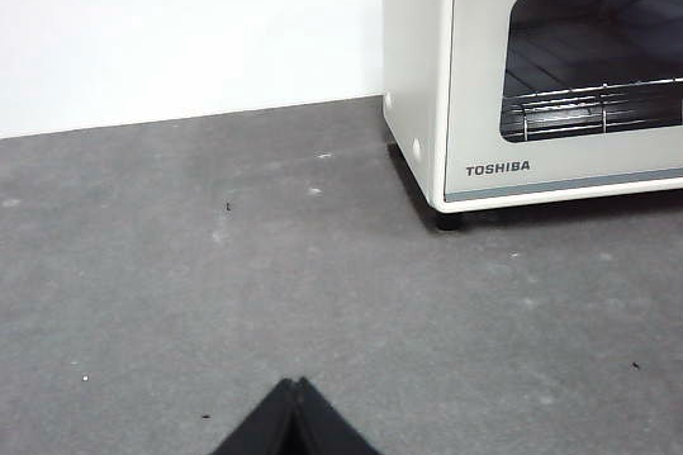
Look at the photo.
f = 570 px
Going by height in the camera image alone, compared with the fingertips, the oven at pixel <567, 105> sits higher.
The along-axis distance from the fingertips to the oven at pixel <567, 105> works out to 26.4 cm.
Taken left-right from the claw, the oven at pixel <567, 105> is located 16.6 cm to the right.
